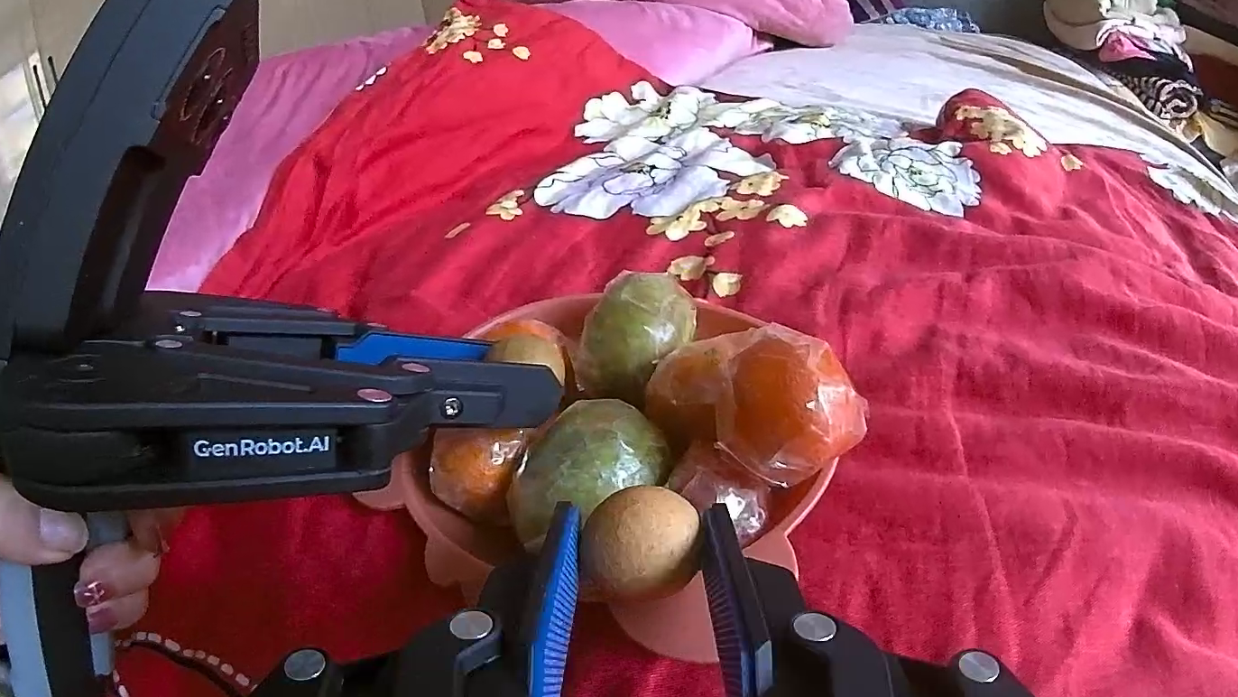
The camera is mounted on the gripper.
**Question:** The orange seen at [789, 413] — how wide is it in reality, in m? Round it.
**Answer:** ~0.04 meters

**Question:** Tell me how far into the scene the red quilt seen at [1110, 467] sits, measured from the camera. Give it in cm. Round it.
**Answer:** ~13 centimeters

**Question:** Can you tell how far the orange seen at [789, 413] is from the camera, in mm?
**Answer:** ~127 millimeters

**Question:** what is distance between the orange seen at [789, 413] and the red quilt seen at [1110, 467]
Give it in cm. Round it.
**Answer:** ~12 centimeters

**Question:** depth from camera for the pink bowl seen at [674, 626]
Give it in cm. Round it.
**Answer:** ~12 centimeters

